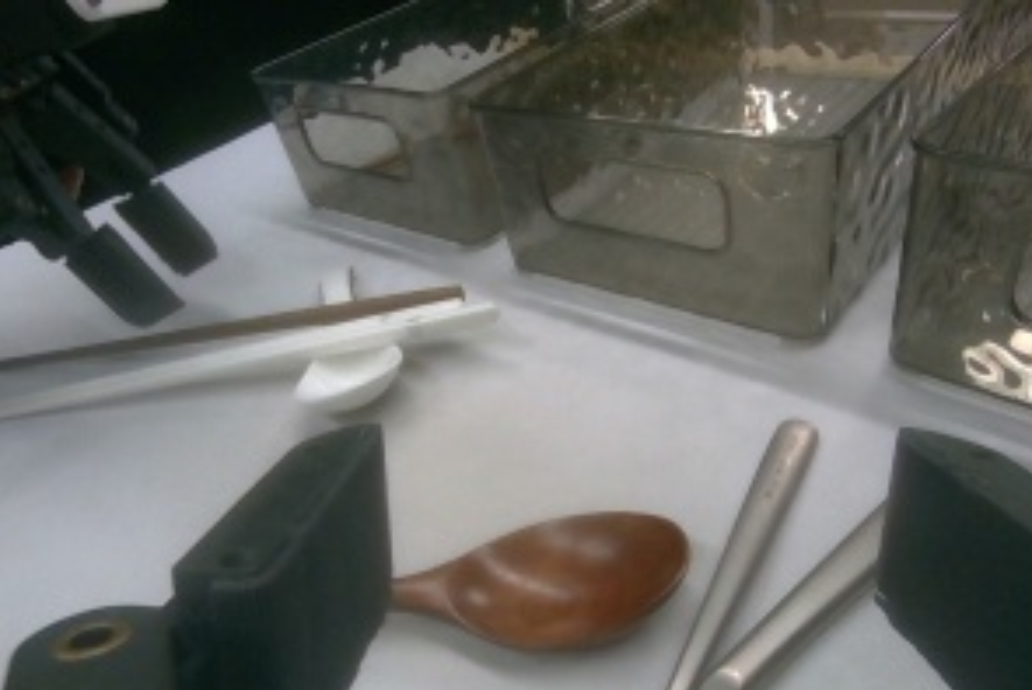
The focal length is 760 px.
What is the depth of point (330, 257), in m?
0.395
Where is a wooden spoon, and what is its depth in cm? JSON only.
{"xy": [554, 586], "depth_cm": 19.5}
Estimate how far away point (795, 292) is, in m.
0.264
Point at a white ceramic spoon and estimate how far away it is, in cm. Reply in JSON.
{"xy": [348, 376], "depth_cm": 28.8}
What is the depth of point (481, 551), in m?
0.209
